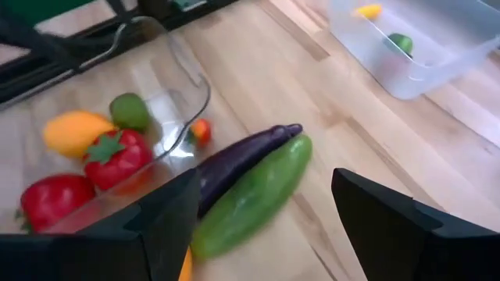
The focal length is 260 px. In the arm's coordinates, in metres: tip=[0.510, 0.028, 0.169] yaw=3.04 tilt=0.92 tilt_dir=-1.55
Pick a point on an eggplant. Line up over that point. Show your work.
Eggplant: at (243, 159)
Going straight down, the gripper lands at: (285, 245)
Error right in the picture: about -0.037 m
Error up in the picture: about 0.080 m
Picture right, in the arm's axes = (cos(yaw), sin(yaw)) = (cos(3.04), sin(3.04)) = (-0.995, 0.101)
Picture up, in the arm's axes = (-sin(yaw), cos(yaw)) = (-0.101, -0.995)
Move = error right * picture right + error up * picture up = -0.037 * (-0.995, 0.101) + 0.080 * (-0.101, -0.995) = (0.029, -0.083) m
New position = tip + move = (0.510, 0.028) + (0.029, -0.083) = (0.539, -0.055) m
Distance to move = sqrt(0.029^2 + (-0.083)^2) = 0.088 m
Lined up before moving (within 0.02 m)? 0.088 >= 0.02, so no
